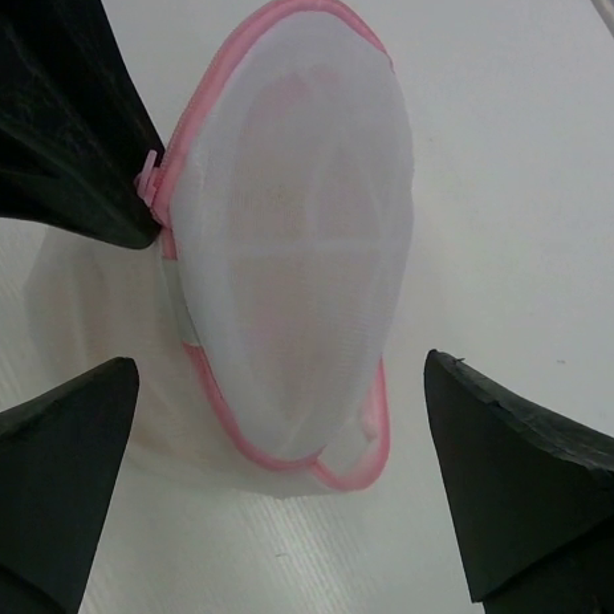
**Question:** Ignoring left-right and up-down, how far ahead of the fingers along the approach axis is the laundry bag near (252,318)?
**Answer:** 1.3 cm

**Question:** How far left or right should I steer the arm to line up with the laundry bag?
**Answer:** left 0.8 cm

